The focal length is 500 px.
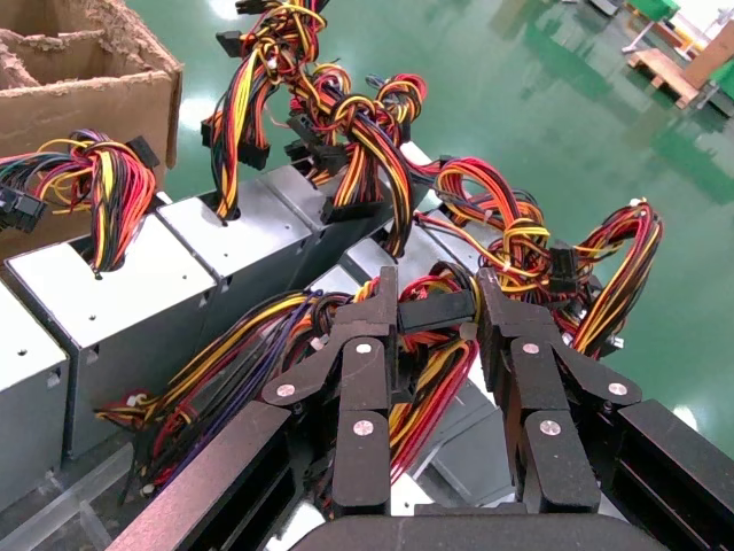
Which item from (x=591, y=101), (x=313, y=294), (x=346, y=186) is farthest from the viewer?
(x=591, y=101)

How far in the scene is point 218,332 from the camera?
0.364 m

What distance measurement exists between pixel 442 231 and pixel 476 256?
35 mm

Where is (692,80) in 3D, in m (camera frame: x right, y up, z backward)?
(3.248, 1.944, -4.744)

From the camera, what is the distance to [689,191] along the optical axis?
3.855 meters

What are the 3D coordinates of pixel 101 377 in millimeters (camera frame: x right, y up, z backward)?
(-150, -58, -294)

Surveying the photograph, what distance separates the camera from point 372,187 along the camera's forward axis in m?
0.377

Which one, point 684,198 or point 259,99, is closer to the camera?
point 259,99

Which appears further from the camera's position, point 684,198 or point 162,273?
point 684,198

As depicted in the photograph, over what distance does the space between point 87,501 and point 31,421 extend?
0.330 feet

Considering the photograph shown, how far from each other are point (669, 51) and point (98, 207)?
640.7cm

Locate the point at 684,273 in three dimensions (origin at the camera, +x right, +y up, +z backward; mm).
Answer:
(2015, 11, -3016)

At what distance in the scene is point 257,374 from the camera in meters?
0.296

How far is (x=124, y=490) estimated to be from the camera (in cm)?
34.5

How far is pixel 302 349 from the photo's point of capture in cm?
29.9

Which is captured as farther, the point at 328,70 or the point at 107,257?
the point at 328,70

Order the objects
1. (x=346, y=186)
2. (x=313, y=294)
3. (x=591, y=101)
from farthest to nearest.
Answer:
1. (x=591, y=101)
2. (x=346, y=186)
3. (x=313, y=294)

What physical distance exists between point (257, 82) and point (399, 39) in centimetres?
321.9

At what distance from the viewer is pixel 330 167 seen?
1.299ft

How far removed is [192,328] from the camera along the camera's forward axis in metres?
0.332

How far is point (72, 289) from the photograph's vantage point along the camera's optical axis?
0.277 m

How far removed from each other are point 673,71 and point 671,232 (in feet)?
8.461

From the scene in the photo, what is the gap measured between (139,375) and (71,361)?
5.8cm
